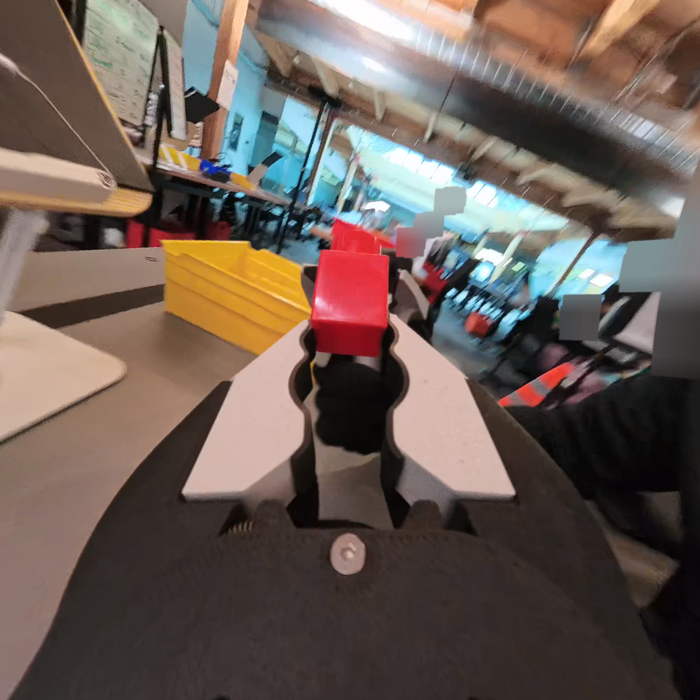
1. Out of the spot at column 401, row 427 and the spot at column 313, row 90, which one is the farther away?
The spot at column 313, row 90.
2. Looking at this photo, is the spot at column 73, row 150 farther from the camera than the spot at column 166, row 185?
Nope.
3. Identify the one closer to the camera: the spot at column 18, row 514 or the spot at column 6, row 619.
The spot at column 6, row 619.
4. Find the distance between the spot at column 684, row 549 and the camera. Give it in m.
Approximately 0.278 m.
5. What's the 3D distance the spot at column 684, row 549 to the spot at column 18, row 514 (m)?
Approximately 0.534 m.
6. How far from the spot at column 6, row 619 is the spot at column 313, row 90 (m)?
Approximately 4.066 m.
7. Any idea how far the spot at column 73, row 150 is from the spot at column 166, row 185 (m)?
Approximately 2.389 m.
